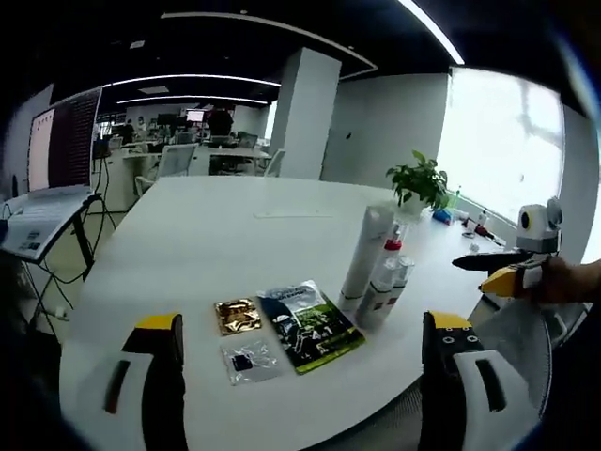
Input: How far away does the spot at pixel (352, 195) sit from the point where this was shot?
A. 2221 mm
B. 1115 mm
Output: B.
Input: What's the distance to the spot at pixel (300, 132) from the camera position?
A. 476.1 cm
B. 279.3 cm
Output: B.
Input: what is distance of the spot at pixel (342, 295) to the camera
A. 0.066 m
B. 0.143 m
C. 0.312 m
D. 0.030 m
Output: C.
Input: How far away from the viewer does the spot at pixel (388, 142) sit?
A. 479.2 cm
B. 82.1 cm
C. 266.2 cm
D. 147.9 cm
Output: C.
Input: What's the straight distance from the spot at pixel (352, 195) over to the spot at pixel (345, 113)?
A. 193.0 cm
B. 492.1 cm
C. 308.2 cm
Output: C.
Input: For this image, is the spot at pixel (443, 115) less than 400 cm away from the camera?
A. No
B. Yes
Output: B.
